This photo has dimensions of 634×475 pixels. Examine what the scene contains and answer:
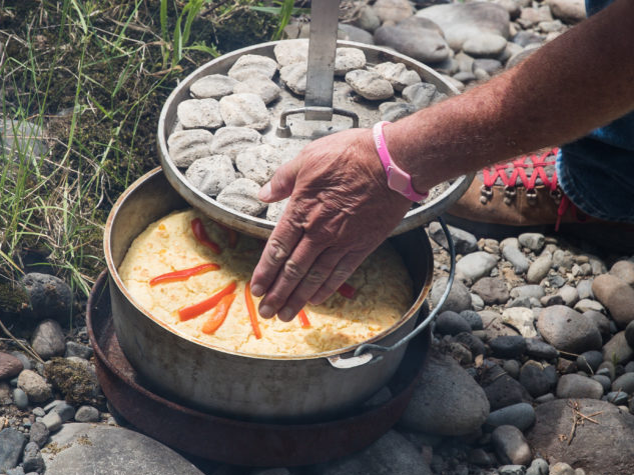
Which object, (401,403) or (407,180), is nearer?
(407,180)

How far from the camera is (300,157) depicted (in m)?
2.42

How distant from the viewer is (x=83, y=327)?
3.27 meters

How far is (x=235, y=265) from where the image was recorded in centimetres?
297

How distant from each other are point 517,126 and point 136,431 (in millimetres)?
1770

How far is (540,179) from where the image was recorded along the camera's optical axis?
3.78m

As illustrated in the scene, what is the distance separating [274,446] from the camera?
2.64 m

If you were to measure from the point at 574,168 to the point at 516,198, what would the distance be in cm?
31

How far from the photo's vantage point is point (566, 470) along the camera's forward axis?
2851 millimetres

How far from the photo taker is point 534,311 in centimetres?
353

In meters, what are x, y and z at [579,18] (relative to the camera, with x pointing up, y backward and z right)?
(1.54, -5.25, 1.84)

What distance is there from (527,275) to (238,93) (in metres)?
1.70

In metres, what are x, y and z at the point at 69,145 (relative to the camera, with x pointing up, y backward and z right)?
(0.43, -3.46, -1.14)

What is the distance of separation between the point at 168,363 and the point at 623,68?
1.68 metres

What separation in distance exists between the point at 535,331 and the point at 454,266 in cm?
93

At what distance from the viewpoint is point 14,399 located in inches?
114

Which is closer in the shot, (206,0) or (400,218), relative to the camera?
(400,218)

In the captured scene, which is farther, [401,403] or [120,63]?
[120,63]

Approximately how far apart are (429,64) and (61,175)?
2.36 m

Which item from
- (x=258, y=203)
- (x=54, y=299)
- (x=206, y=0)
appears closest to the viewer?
(x=258, y=203)

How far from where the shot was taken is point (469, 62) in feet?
15.8

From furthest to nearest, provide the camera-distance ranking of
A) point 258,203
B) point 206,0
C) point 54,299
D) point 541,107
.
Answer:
1. point 206,0
2. point 54,299
3. point 258,203
4. point 541,107

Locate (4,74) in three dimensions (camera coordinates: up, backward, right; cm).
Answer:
(81, -372, -156)
